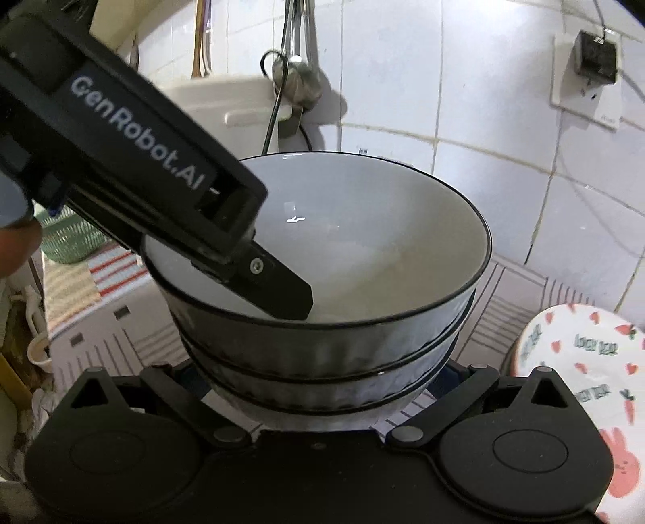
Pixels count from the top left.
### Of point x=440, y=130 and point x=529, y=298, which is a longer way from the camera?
point x=440, y=130

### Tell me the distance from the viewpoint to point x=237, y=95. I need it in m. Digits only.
0.306

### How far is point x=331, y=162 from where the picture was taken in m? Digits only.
0.140

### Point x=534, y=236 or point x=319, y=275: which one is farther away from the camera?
point x=534, y=236

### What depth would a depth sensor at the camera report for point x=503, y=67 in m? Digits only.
0.220

